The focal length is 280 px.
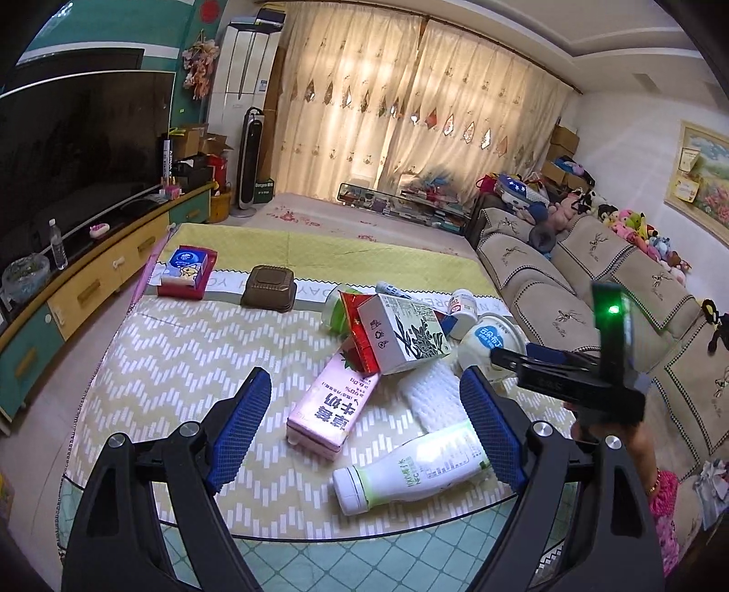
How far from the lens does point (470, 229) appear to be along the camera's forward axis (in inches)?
96.72

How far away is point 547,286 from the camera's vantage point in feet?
4.43

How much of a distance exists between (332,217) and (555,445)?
2.19m

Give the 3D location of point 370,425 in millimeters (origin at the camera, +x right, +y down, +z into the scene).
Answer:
(8, 122, 254)

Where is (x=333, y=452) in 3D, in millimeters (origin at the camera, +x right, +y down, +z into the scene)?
(-23, 123, 202)

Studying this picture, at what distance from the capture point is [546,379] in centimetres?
18.7

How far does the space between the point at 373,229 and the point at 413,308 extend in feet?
6.16

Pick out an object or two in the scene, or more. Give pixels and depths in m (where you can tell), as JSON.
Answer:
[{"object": "big black TV", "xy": [82, 136]}, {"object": "low table", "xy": [182, 354], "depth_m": 0.257}, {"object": "soft sofa", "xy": [592, 282]}]

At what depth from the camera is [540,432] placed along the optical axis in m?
0.07

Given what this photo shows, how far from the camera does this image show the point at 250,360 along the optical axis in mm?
278

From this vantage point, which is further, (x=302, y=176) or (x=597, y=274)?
(x=302, y=176)

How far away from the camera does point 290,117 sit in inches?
90.34

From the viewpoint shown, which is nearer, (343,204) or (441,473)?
(441,473)

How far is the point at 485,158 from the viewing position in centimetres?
243.3

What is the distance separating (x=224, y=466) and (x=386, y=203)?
2.63 metres

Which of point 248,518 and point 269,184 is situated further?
point 269,184

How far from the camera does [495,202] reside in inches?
84.72

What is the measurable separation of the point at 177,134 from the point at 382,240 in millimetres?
1703
